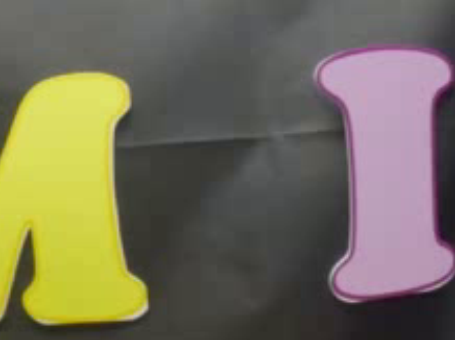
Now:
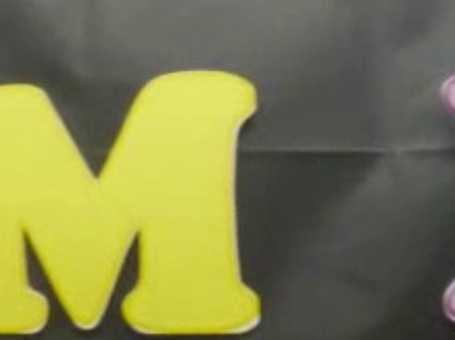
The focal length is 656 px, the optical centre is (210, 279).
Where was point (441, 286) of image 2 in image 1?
[326, 266]
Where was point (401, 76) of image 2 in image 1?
[280, 60]
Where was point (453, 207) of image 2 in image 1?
[336, 188]
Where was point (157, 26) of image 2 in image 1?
[42, 29]
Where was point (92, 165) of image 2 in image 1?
out of view
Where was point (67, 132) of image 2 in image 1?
out of view
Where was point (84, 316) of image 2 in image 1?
out of view
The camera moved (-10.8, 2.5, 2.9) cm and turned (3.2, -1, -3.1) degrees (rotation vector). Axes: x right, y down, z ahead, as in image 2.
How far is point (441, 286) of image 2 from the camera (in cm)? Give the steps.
Match in image 1: (326, 266)
Lens distortion: too large to triangulate
Depth by eye ≈ 69.5 cm
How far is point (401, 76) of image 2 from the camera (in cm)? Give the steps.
Match in image 1: (280, 60)
Lens distortion: too large to triangulate
Depth by eye ≈ 68.0 cm
